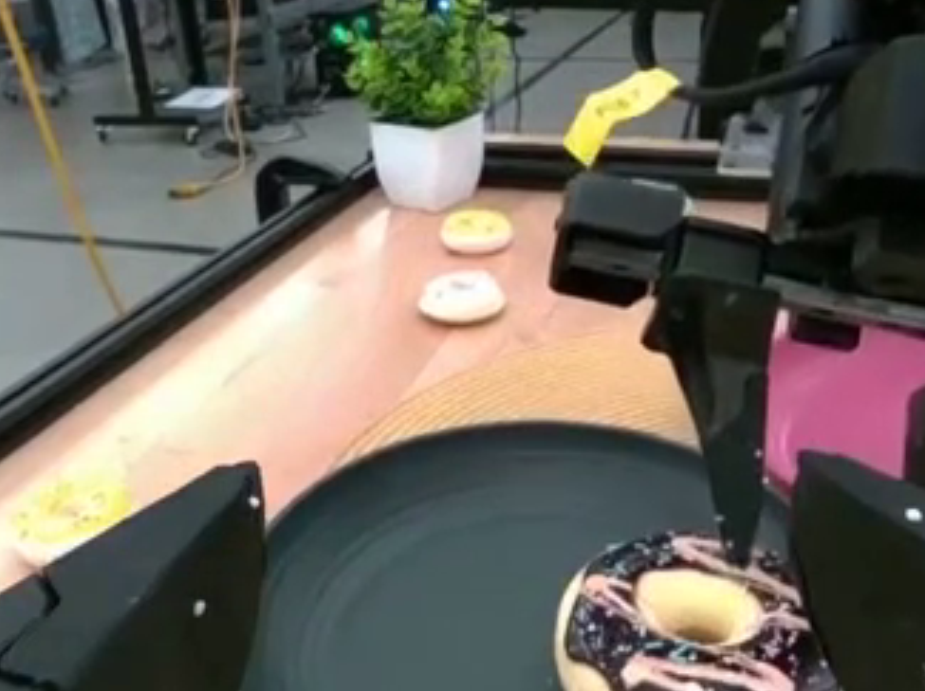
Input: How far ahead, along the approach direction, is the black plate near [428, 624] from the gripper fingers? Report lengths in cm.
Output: Approximately 15.4 cm.
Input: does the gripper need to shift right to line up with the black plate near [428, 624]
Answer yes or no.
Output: No
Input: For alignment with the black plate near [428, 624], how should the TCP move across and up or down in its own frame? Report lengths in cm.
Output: 1.3 cm left, then 14.2 cm down.
